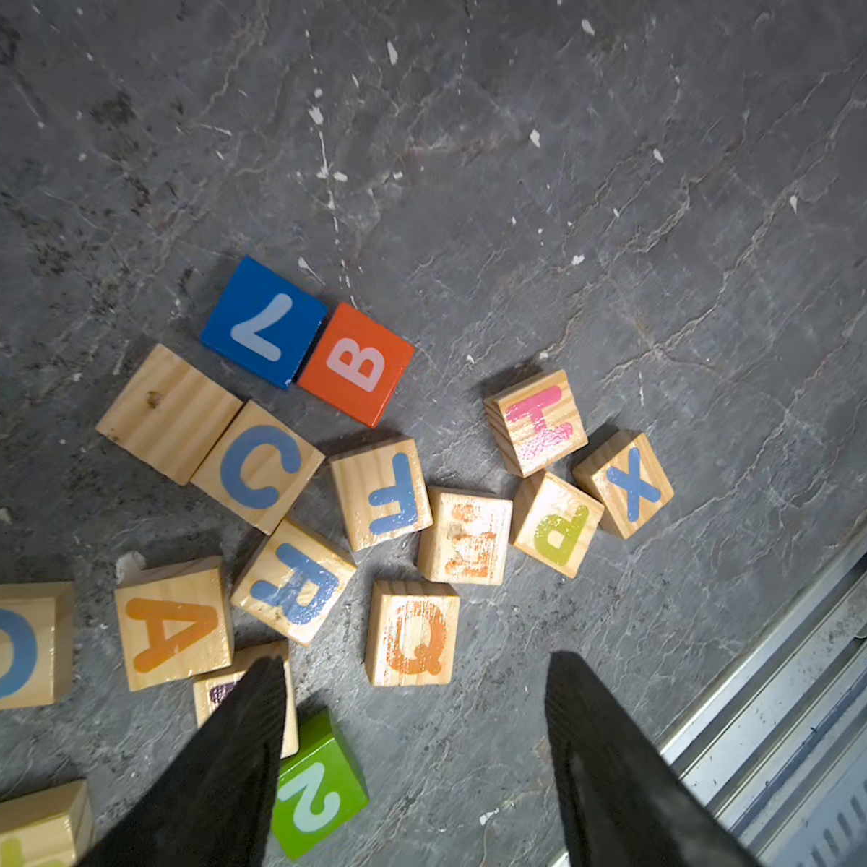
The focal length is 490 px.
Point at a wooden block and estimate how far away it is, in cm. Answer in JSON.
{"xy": [531, 413], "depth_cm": 17.9}
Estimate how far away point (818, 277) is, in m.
0.237
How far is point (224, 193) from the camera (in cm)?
16.1
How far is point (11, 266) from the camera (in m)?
0.145
